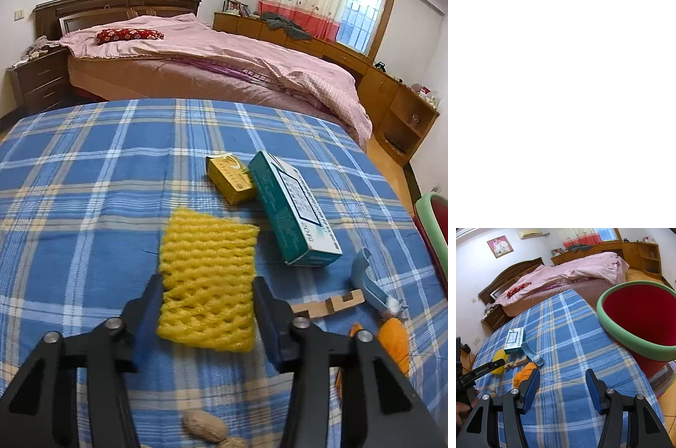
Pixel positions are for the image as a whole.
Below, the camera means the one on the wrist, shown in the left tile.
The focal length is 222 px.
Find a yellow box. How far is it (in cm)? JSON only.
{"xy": [231, 179], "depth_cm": 16.6}
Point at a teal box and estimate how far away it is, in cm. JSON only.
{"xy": [292, 209], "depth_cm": 12.8}
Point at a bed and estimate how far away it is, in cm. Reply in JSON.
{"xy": [213, 65], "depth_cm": 74.1}
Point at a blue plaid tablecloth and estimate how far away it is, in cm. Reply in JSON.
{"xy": [69, 209], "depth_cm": 14.7}
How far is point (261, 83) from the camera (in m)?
0.695
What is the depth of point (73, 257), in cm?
12.6
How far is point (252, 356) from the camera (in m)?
0.108
